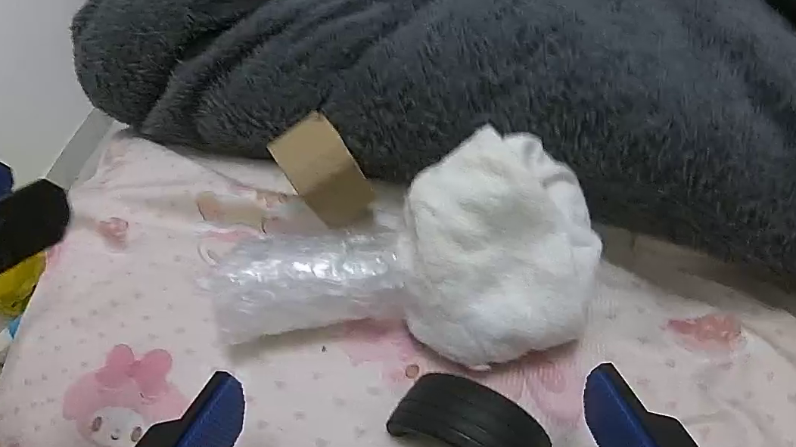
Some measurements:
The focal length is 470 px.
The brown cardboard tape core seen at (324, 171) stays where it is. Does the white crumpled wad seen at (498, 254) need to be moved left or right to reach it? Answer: left
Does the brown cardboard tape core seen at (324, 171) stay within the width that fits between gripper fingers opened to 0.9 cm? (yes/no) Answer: no
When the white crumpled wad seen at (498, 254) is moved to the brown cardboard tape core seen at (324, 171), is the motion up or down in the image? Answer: up
